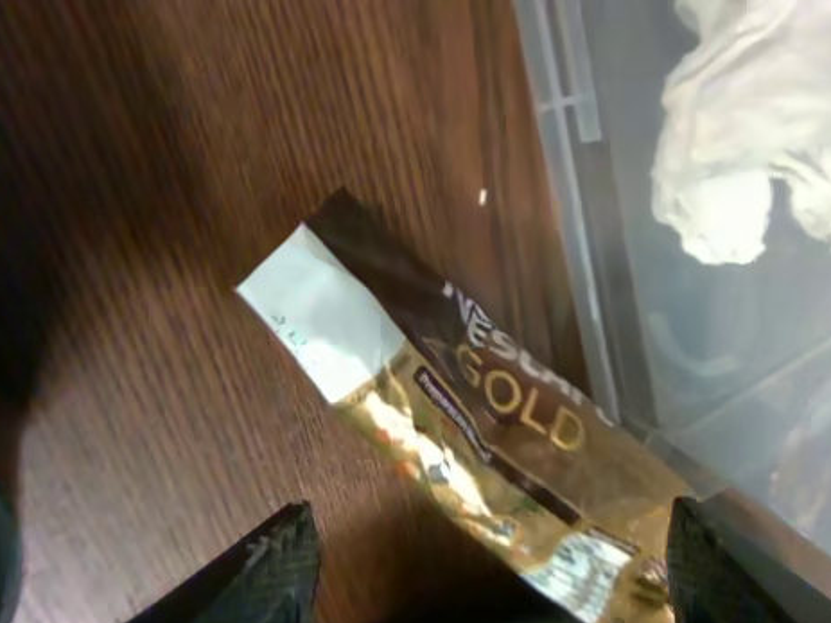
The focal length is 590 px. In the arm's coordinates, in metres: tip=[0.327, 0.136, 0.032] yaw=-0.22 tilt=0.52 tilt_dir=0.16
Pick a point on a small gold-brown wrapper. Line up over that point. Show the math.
Small gold-brown wrapper: at (458, 431)
Going straight down, the gripper lands at: (456, 490)
Offset right in the picture: about 0.001 m
Offset up in the picture: about 0.010 m
Picture right, in the arm's axes = (cos(yaw), sin(yaw)) = (cos(-0.22), sin(-0.22)) = (0.976, -0.218)
Picture up, in the arm's axes = (-sin(yaw), cos(yaw)) = (0.218, 0.976)
Move = offset right * picture right + offset up * picture up = 0.001 * (0.976, -0.218) + 0.010 * (0.218, 0.976) = (0.003, 0.010) m
Target = tip + move = (0.327, 0.136) + (0.003, 0.010) = (0.330, 0.146) m
Length of the move = sqrt(0.003^2 + 0.010^2) = 0.010 m
Already lined up (within 0.02 m)? 0.010 < 0.02, so yes
